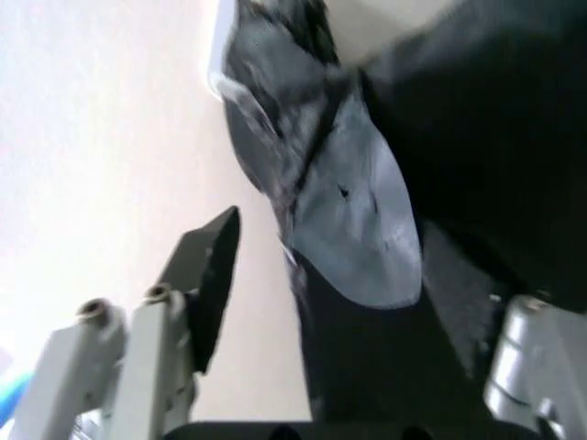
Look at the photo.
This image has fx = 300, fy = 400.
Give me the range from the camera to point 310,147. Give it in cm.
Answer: 12.7 cm
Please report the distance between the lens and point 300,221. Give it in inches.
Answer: 5.4 in
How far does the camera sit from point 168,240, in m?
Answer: 0.275 m
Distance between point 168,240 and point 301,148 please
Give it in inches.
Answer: 7.6 in
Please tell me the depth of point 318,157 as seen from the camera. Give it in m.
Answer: 0.128 m
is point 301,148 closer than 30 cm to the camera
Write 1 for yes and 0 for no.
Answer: 1
